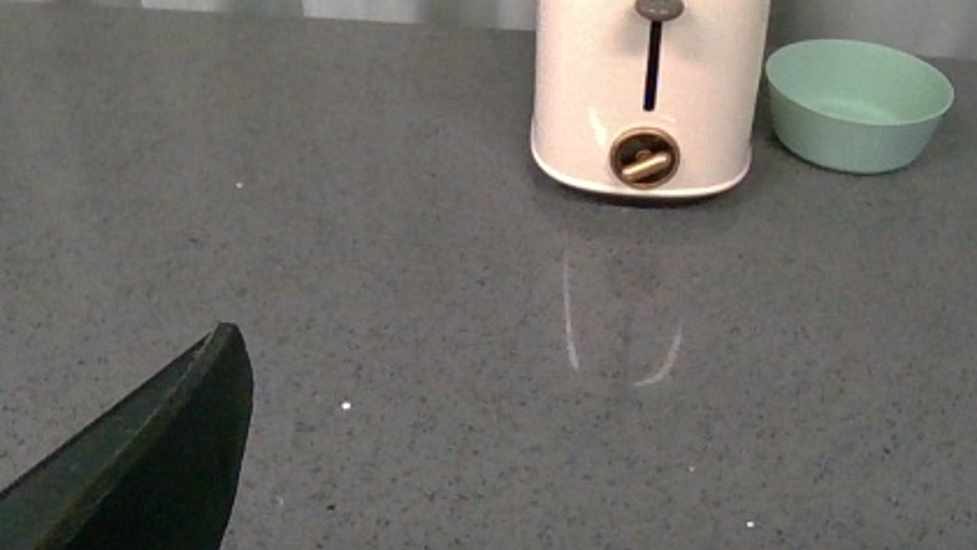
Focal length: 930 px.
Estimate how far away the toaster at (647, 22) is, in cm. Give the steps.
True size ≈ 12.3 cm
Endpoints: (539, 16), (764, 29)
Size in the image = √((764 - 539)² + (29 - 16)²) = 225 px
Depth = focal length · true size / size in the image = 930 · 12.3 / 225 = 50.8 cm
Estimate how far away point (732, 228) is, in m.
0.545
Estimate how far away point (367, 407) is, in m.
0.420
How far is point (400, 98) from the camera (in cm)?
68.4
